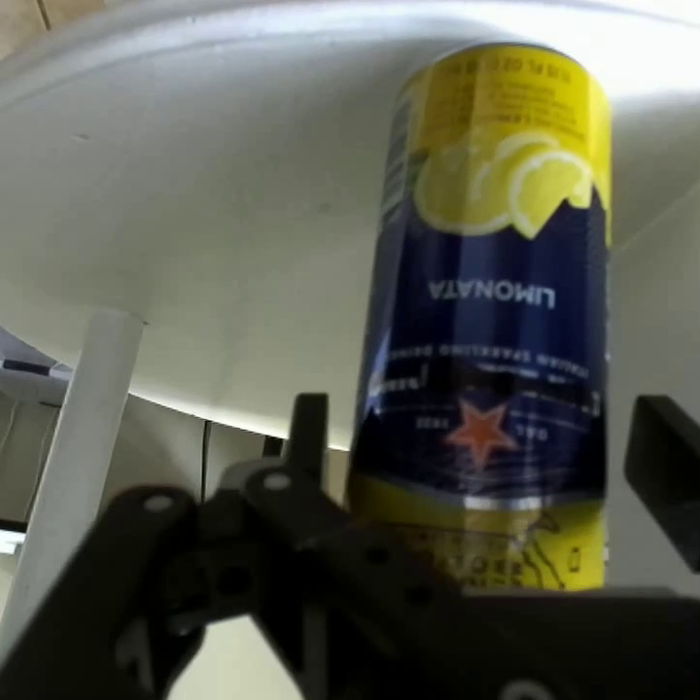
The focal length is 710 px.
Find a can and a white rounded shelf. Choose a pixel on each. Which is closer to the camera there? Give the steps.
Can: pixel (487, 281), depth ≈ 14.9 cm
White rounded shelf: pixel (185, 214), depth ≈ 28.2 cm
Depths: 14.9 < 28.2
Closer: can
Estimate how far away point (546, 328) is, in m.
0.146
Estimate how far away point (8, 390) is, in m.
2.445
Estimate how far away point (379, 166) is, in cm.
23.6
